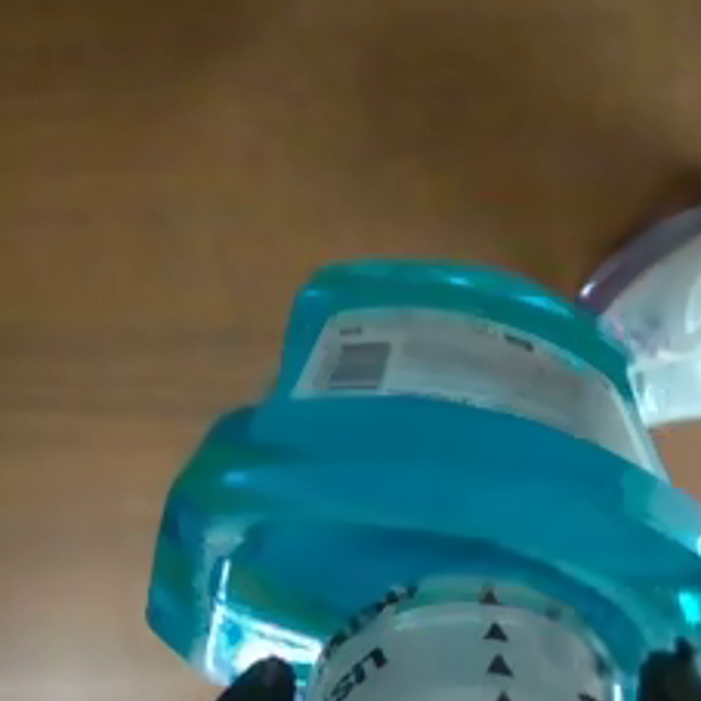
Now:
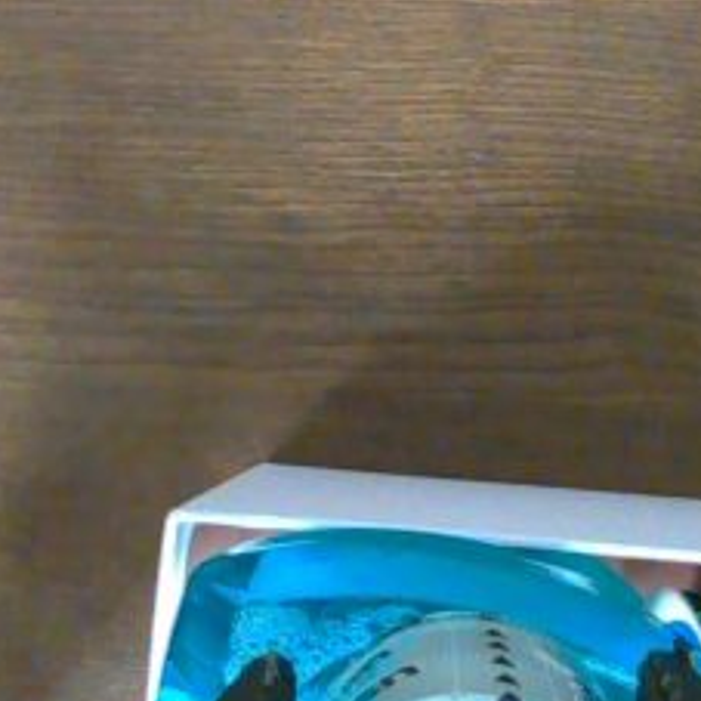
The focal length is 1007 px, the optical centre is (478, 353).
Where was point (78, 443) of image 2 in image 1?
out of view
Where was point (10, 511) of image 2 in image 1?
out of view
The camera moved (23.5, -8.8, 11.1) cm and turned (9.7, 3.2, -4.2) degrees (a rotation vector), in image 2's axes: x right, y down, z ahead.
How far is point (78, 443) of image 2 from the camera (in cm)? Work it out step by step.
In image 1: out of view, so can't triangulate
Depth: about 26.2 cm
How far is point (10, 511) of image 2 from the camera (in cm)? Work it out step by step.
In image 1: out of view, so can't triangulate
Depth: about 26.1 cm
